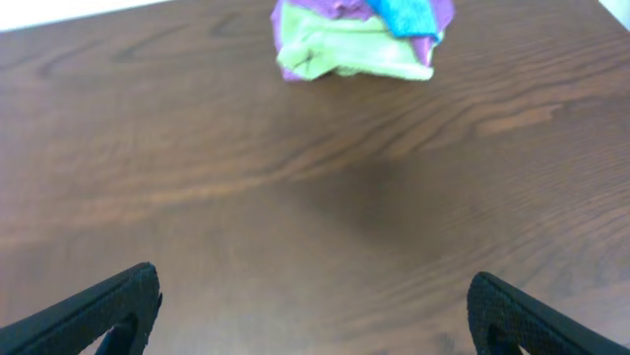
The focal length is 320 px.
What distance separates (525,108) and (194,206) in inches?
15.64

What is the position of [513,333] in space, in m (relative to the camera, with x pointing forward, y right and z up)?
(0.074, 0.047, -0.037)

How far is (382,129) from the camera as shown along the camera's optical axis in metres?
0.372

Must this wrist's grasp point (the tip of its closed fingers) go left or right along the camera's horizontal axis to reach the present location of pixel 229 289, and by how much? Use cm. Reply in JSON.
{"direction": "left", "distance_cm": 7.8}

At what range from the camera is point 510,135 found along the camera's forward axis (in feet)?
1.189

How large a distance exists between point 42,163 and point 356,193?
36.5cm

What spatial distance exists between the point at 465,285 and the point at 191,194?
0.290 meters

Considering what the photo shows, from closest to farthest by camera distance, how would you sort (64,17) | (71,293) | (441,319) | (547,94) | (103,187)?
(441,319), (71,293), (103,187), (547,94), (64,17)

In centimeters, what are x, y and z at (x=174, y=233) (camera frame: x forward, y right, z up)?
(32.8, -14.1, -5.9)

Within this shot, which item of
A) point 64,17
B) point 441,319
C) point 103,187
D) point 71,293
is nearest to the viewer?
point 441,319

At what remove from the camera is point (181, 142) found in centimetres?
37.5

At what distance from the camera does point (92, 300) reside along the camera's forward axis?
71mm

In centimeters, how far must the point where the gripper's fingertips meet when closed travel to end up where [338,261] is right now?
22.2

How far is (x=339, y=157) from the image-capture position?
358 mm

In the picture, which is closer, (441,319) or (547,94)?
(441,319)

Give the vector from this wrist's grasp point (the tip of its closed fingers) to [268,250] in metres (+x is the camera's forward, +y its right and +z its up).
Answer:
(0.222, -0.043, -0.039)

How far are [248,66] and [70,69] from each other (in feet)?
0.811

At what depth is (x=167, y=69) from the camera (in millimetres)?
425

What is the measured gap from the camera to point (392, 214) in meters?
0.328

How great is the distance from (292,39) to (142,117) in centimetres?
20.7

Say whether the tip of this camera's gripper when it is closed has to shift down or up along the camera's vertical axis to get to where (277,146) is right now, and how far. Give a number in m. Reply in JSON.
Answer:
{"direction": "up", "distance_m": 0.069}

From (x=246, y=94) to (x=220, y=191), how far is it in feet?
0.437

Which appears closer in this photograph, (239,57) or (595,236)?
(595,236)

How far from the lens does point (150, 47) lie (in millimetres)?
443

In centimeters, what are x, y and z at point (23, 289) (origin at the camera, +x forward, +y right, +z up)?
(31.0, -28.3, -11.1)

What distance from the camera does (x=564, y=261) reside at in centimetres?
30.2

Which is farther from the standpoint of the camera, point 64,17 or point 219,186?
point 64,17
